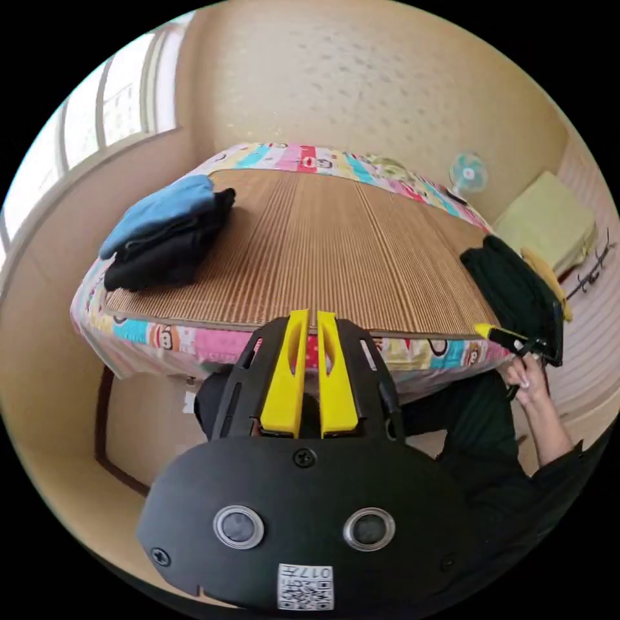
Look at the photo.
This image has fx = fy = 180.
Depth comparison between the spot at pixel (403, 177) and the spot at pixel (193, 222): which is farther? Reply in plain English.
It's the spot at pixel (403, 177).
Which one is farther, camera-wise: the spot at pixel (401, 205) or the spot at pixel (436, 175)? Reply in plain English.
The spot at pixel (436, 175) is more distant.
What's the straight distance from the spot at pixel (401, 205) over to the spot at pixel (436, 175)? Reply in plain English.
Just about 108.9 cm.
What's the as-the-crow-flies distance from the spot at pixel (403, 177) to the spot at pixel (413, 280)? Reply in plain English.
Looks like 103.2 cm.
